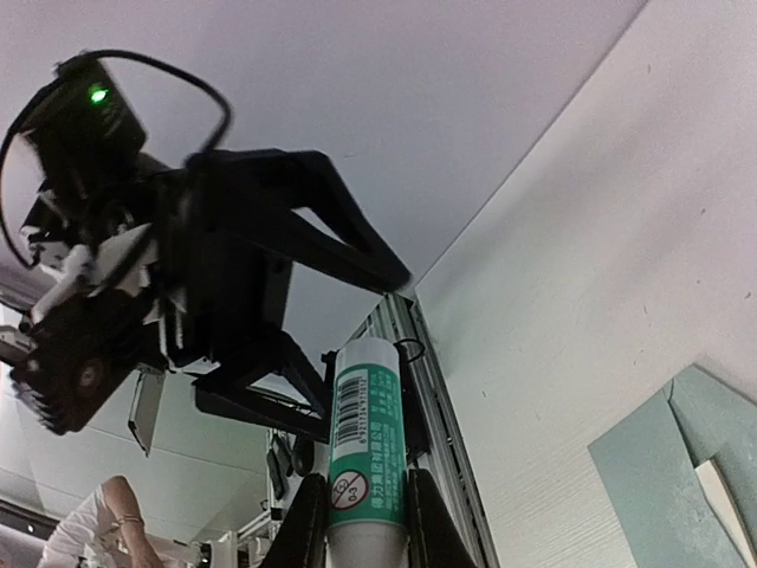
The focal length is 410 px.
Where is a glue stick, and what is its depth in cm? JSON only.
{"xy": [367, 535], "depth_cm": 7.3}
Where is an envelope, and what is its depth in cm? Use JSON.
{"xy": [698, 420], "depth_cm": 25.2}
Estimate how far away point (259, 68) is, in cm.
44.6
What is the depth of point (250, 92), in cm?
46.5
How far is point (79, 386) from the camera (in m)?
0.116
